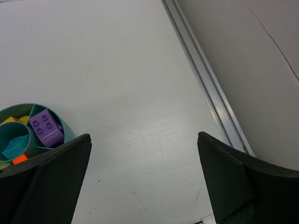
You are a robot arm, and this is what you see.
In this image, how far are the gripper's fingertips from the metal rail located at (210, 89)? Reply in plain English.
Estimated at 38.3 cm.

